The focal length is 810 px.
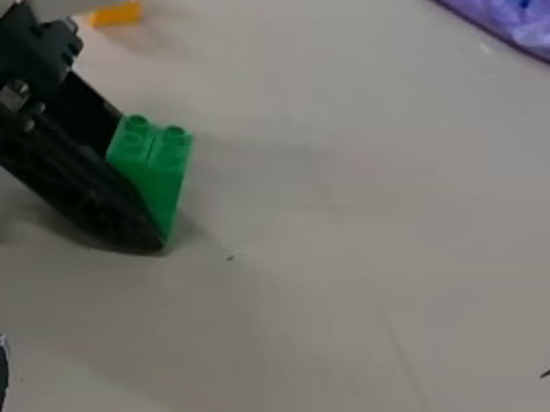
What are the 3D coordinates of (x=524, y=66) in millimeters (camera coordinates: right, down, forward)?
(161, -90, 551)

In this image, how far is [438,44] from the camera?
547 millimetres

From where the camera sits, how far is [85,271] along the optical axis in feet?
0.976

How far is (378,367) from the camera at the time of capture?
0.972 feet

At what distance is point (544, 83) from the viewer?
54.0 cm

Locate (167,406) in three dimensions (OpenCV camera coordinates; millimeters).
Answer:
(-35, 66, 260)

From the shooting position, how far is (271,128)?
410mm

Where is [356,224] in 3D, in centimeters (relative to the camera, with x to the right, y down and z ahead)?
(3.5, 0.9, 36.5)

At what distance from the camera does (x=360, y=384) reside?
0.288 metres

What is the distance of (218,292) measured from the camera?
0.308 meters

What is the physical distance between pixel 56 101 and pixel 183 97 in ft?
0.377

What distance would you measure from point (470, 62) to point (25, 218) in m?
0.329

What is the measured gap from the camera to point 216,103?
1.359 ft

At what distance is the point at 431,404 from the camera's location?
28.7 centimetres
